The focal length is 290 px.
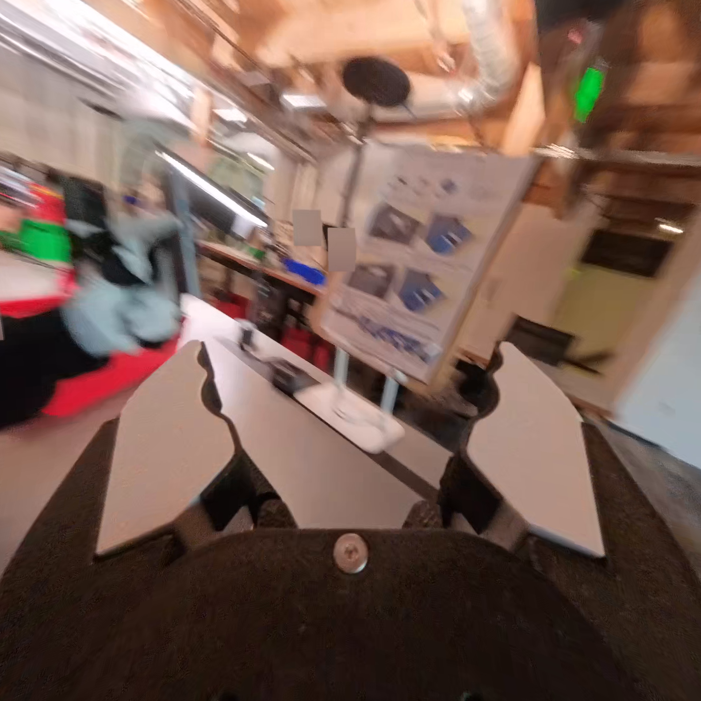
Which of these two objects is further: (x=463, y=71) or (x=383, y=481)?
(x=463, y=71)

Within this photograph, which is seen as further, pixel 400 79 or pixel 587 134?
pixel 587 134

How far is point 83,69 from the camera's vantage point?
4.512 meters

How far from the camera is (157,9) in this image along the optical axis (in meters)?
3.717

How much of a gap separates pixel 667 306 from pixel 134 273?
16.937 feet

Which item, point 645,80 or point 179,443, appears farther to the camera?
point 645,80

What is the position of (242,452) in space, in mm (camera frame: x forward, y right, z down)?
(73, -27, 25)

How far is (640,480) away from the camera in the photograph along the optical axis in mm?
2526

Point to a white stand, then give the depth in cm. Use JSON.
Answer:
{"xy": [364, 421], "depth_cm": 66.3}

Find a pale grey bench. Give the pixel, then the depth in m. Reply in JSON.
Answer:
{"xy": [303, 436], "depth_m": 0.559}

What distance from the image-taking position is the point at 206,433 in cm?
7.6

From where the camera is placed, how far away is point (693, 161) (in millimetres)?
2923

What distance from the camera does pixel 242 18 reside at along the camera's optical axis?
382.7 cm

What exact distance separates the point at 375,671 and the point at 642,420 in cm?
495.3

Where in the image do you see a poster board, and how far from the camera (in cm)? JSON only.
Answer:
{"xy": [417, 265], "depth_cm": 57.9}

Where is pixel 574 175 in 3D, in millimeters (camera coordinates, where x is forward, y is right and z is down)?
(4365, 3319, -2604)

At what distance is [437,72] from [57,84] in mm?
5559

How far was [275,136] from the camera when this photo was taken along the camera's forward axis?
488.9 centimetres

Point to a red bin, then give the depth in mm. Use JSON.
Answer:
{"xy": [106, 379], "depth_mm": 489}

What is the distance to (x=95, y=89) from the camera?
4676mm

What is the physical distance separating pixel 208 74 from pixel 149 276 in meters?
5.620
